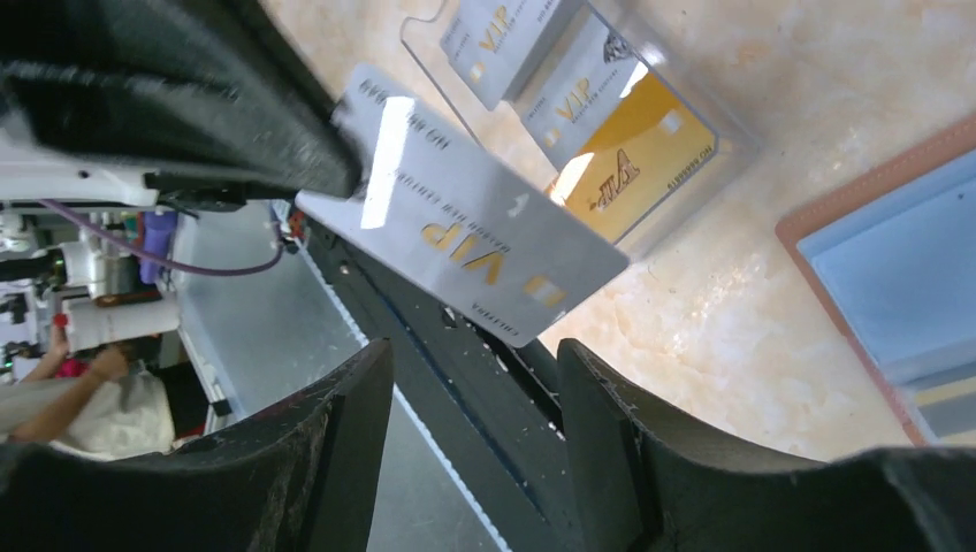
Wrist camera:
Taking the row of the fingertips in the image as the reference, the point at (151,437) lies below it.
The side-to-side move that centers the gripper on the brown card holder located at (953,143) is 18.6 cm to the right.
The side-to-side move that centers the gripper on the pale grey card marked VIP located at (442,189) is 0.8 cm to the left.
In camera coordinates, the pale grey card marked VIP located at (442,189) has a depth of 13.2 cm.
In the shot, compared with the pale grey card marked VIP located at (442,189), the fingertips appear lower.
